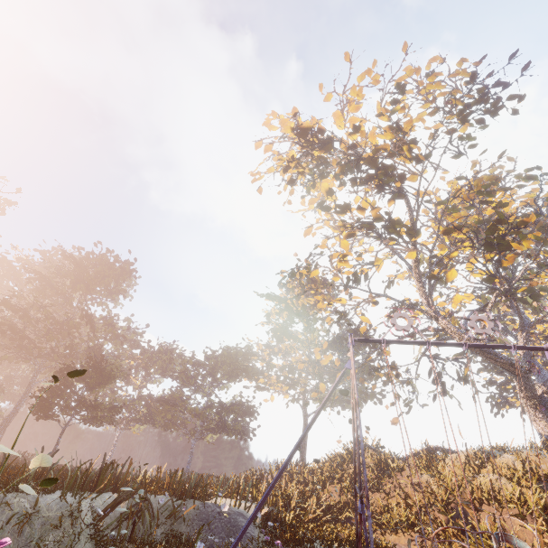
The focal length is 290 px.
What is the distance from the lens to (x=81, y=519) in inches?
267

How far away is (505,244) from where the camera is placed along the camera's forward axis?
17559 mm

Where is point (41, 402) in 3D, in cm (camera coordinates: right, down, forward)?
(-1884, 1035, 2332)

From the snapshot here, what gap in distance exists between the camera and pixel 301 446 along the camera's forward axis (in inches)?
1573

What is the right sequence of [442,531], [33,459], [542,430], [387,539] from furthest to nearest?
[542,430]
[387,539]
[442,531]
[33,459]

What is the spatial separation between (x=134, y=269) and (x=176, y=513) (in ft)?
121

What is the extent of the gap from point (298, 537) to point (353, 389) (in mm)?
5831

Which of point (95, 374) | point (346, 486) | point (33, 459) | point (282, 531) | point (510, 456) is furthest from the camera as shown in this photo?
point (95, 374)

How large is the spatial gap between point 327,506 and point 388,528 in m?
3.10

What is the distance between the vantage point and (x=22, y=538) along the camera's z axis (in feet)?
20.0

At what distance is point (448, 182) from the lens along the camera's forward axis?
987 inches

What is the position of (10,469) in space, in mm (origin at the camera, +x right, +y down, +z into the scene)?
(-8817, 6545, 9649)

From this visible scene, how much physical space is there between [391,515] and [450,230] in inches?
628

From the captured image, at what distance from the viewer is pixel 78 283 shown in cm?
3835

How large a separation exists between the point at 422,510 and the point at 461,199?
19.7 meters

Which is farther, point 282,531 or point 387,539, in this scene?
point 387,539

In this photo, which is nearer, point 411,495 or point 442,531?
point 442,531

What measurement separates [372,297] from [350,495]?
39.7 ft

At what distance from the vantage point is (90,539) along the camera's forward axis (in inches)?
256

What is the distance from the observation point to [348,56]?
17.2 m

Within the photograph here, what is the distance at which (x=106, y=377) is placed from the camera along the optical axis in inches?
1024

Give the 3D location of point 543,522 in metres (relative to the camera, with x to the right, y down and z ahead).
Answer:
(9.74, 8.99, 10.50)

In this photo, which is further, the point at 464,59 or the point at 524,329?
the point at 524,329
